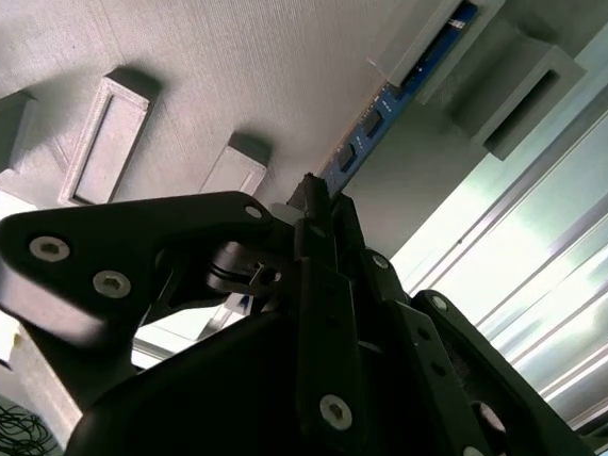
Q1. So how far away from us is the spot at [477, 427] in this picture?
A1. approx. 7.4 cm

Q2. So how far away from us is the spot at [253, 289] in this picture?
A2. approx. 11.0 cm

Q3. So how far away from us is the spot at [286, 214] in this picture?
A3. approx. 13.3 cm

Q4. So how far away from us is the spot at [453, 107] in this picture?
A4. approx. 15.7 cm

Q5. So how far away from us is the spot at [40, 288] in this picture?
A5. approx. 6.5 cm

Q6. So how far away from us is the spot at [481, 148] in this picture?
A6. approx. 16.5 cm

